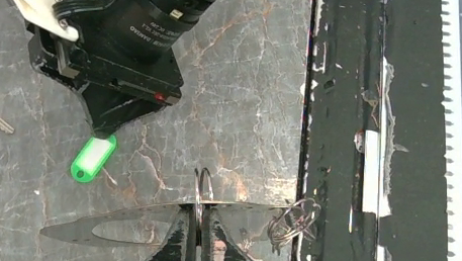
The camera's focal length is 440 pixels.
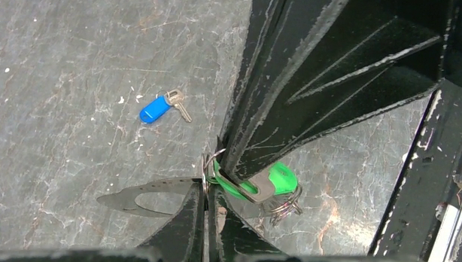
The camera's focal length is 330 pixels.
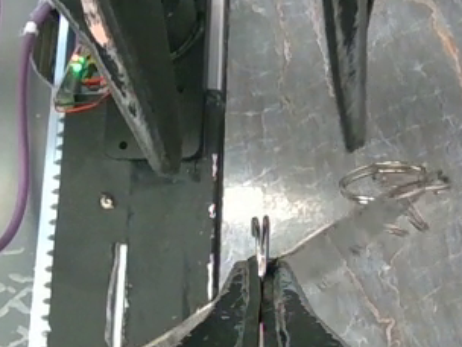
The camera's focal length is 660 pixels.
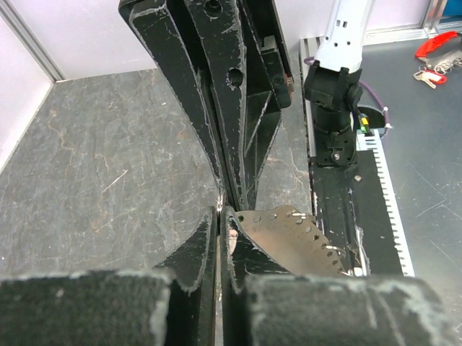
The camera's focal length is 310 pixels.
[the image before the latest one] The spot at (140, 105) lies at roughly 148 millimeters from the camera.
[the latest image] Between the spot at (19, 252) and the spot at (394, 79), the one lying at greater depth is the spot at (394, 79).
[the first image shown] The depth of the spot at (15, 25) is 407 millimeters.
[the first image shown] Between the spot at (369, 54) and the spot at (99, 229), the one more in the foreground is the spot at (99, 229).
